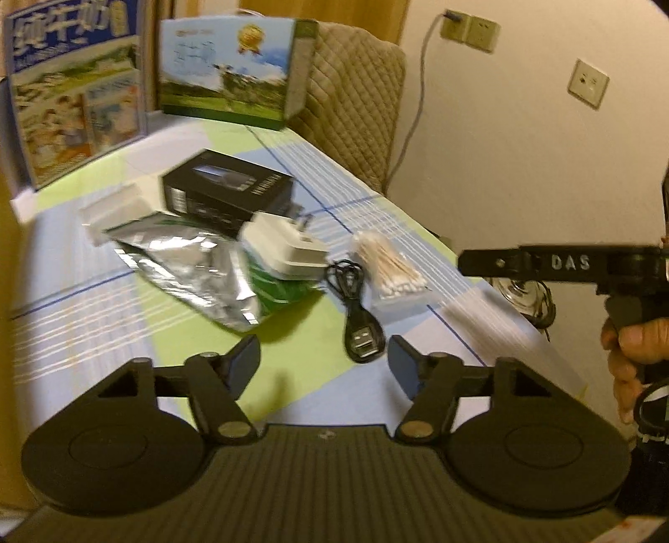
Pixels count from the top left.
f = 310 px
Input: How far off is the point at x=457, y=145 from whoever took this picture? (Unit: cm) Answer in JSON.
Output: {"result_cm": 76.2}
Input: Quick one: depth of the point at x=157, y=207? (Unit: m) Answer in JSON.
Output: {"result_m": 0.319}
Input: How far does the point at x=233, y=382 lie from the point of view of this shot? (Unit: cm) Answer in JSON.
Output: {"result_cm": 10.0}
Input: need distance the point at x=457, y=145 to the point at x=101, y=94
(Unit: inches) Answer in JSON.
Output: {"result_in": 32.5}
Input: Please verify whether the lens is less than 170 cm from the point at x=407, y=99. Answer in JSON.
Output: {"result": true}
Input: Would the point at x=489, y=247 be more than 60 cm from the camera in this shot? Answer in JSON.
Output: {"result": true}
